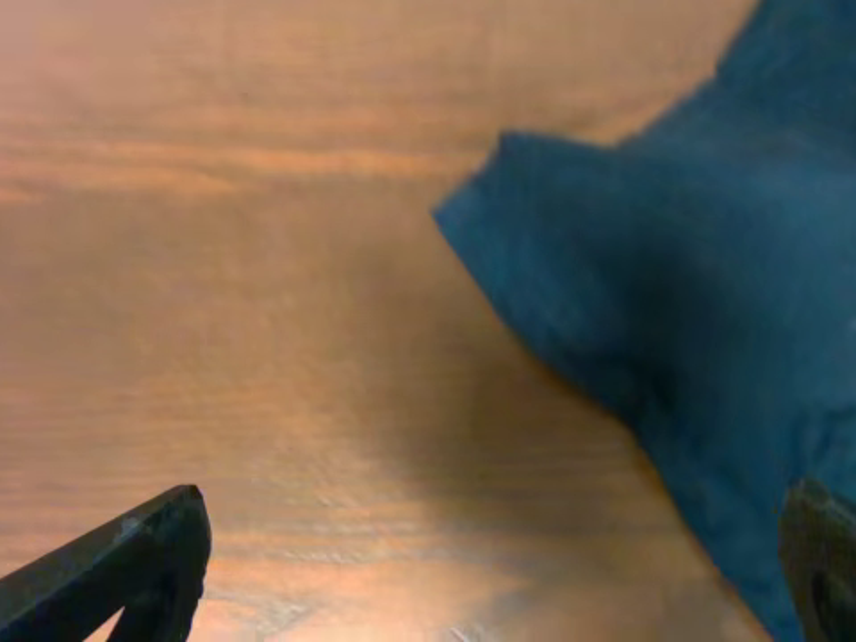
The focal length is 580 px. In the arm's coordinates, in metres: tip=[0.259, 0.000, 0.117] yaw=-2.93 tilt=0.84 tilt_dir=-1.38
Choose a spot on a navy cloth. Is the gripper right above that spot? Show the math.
Navy cloth: pixel (774, 270)
Spot straight below the gripper: (481, 552)
Offset right in the image ≈ 0.118 m
Offset up in the image ≈ 0.105 m
Image right, in the arm's axes = (cos(yaw), sin(yaw)) = (cos(-2.93), sin(-2.93)) = (-0.978, -0.210)
Image up, in the arm's axes = (-sin(yaw), cos(yaw)) = (0.210, -0.978)
Move = offset right × image right + offset up × image up = 0.118 × (-0.978, -0.210) + 0.105 × (0.210, -0.978) = (-0.093, -0.127) m
Target = tip + move = (0.259, 0.000) + (-0.093, -0.127) = (0.166, -0.127) m
Distance to move = √((-0.093)² + (-0.127)²) = 0.157 m
Lined up (within 0.02 m)? 0.157 ≥ 0.02, so no
